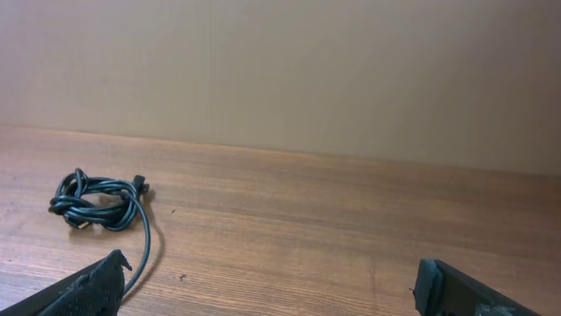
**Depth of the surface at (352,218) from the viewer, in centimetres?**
44 centimetres.

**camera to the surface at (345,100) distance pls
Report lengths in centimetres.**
59 centimetres.

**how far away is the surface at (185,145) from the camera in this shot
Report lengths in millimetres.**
644 millimetres.

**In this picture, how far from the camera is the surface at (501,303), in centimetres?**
7 centimetres.

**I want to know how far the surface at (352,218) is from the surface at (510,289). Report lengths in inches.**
7 inches.

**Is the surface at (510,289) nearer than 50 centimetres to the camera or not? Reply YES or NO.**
YES.

